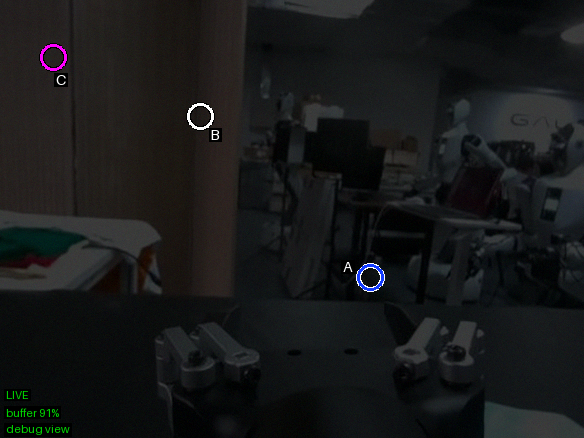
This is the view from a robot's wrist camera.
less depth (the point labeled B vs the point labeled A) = The point labeled B
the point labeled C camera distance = 1.55 meters
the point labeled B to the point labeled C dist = 0.61 meters
